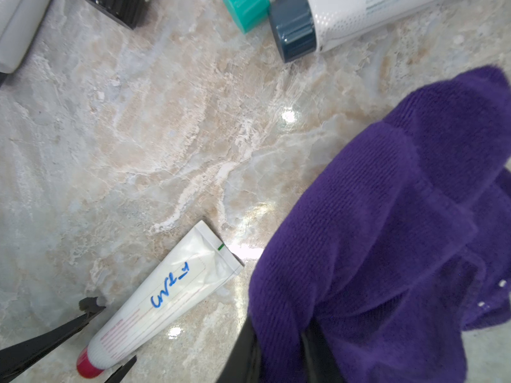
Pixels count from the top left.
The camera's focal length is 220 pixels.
Quick one: in the hand's frame, is the red cap at <83, 364> up or down from the tool line, and how far? Answer: 12.7cm down
Lateral offset direction of the red cap at <83, 364> relative to the TCP: left or right? Answer: left
Operator question: is the tube at <200, 265> on the right of the gripper? Answer: no
how far to the black cap at <292, 21> from the fingertips Answer: 13.3cm
